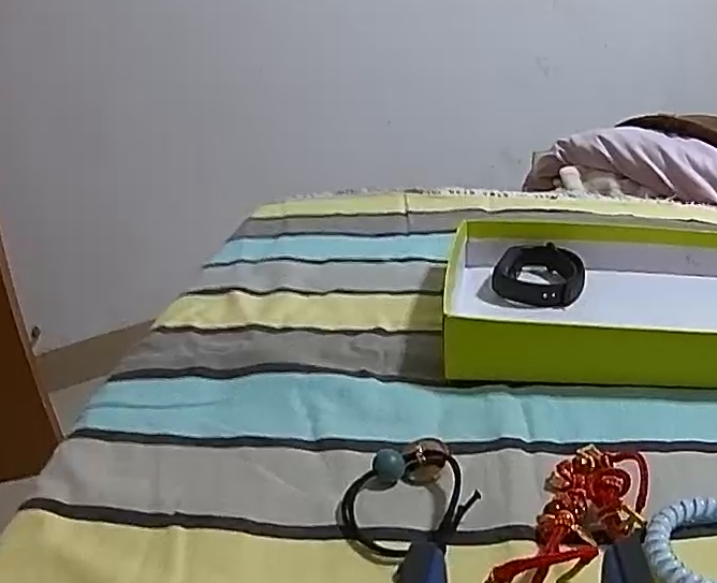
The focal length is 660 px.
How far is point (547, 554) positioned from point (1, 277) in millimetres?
969

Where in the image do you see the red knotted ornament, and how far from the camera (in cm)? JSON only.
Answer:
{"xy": [579, 523], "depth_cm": 22.1}

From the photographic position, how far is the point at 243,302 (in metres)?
0.41

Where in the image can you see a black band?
(539, 274)

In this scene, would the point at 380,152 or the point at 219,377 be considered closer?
the point at 219,377

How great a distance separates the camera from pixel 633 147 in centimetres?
78.4

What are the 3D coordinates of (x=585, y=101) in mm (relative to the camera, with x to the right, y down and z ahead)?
(549, -497, 1563)

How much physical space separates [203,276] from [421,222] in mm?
176

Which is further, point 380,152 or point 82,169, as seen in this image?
point 380,152

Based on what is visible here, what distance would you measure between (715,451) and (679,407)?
3.4 centimetres

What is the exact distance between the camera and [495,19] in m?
1.40

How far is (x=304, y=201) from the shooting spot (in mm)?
597

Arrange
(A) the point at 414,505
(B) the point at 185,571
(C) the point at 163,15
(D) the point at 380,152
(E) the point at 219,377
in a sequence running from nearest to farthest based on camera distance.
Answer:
(B) the point at 185,571 → (A) the point at 414,505 → (E) the point at 219,377 → (C) the point at 163,15 → (D) the point at 380,152

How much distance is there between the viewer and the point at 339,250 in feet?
1.57

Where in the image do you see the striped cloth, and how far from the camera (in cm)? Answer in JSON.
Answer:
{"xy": [272, 405], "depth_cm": 30.7}

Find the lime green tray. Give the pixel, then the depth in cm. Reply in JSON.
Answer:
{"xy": [691, 362], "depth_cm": 28.2}

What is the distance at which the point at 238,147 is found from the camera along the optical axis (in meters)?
1.34

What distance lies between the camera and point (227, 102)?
129.5cm

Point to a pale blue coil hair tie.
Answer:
[715,551]

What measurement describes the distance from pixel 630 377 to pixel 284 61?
1.17m

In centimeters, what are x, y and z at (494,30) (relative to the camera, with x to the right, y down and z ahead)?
(27.9, -60.4, 141.1)

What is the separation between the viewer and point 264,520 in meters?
0.24
